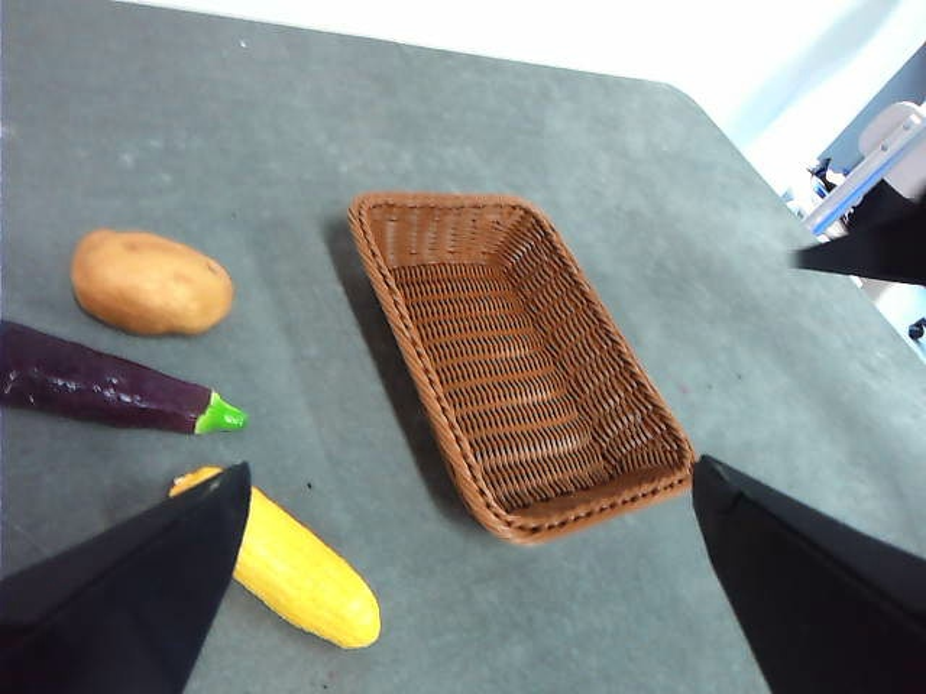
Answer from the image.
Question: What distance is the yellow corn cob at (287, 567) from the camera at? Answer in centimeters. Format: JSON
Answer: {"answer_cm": 34.3}

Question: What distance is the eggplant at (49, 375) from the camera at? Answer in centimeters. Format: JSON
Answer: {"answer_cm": 35.9}

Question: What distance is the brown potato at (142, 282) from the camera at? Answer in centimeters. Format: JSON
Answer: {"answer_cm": 39.6}

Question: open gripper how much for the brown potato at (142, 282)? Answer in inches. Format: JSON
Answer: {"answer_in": 2.4}

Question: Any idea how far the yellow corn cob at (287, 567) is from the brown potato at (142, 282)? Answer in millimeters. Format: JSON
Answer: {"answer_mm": 192}

